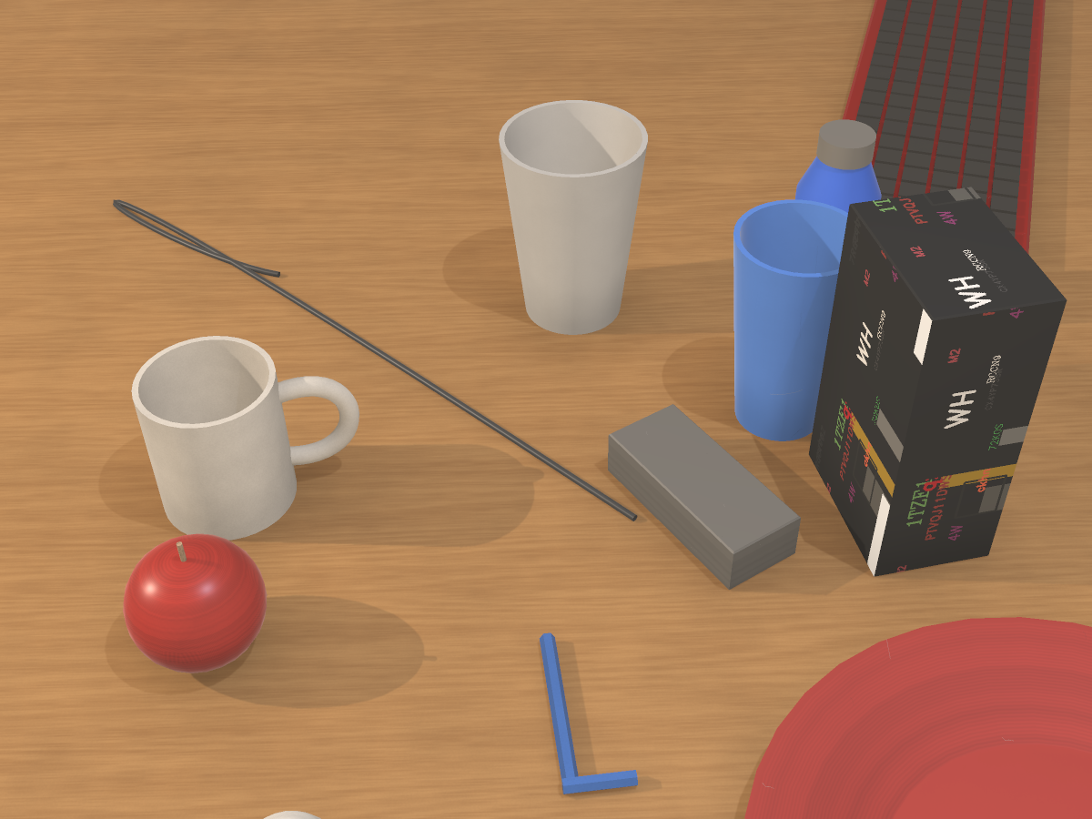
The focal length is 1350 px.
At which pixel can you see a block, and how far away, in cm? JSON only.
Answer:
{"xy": [702, 496], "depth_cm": 65.2}

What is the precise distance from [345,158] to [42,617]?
16.37 inches

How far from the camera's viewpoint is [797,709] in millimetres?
567

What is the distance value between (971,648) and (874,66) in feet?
1.754

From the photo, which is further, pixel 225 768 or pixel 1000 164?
pixel 1000 164

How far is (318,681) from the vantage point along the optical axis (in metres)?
0.606

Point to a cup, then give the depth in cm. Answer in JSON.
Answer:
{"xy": [572, 209], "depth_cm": 71.9}

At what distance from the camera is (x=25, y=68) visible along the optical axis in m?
1.038

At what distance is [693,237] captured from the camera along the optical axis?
0.861 meters

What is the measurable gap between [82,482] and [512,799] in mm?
294

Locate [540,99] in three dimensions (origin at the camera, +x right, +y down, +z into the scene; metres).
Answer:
(-0.004, -0.227, 0.994)

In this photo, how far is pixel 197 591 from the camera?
576mm

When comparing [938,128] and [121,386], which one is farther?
[938,128]

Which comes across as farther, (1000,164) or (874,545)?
(1000,164)

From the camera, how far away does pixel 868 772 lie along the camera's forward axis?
558 millimetres

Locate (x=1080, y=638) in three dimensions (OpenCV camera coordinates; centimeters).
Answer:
(23.5, 10.0, 59.4)

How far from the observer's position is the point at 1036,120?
939 mm

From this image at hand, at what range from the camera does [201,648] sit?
579 millimetres

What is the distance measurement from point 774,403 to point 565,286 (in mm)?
140
